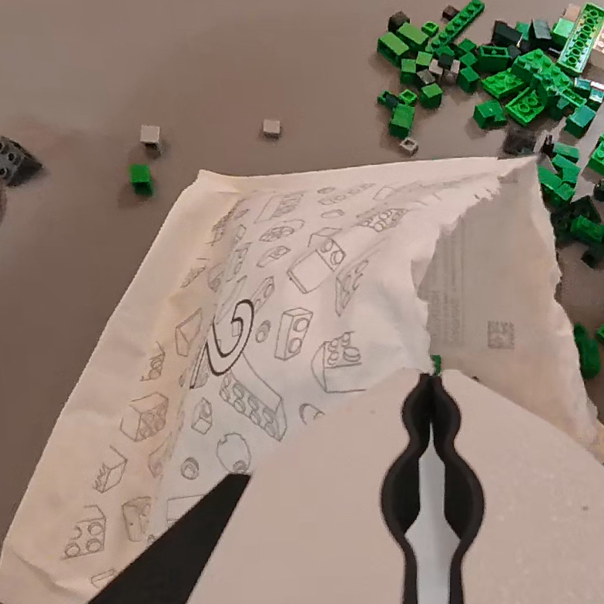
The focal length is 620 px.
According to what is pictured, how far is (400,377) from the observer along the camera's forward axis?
11.8 cm

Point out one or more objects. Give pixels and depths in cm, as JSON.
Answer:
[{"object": "torn white paper bag", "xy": [268, 290], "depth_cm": 19.2}]

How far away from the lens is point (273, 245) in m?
0.209

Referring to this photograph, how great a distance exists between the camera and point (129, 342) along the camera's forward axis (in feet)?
0.888

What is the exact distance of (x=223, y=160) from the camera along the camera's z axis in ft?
1.127
